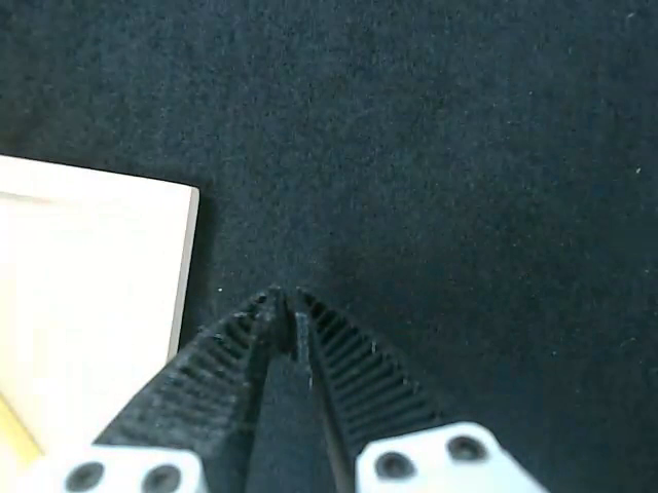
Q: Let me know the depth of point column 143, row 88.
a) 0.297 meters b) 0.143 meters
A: b
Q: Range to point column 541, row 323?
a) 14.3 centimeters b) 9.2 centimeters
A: a
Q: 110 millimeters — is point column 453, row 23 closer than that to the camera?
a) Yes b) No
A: b
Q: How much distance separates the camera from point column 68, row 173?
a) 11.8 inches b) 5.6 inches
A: b
